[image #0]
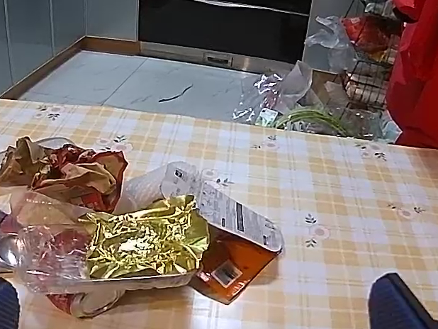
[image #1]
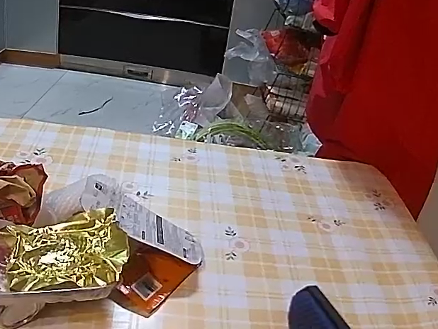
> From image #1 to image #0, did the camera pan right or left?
left
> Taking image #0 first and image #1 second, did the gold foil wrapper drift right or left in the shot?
left
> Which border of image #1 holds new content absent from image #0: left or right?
right
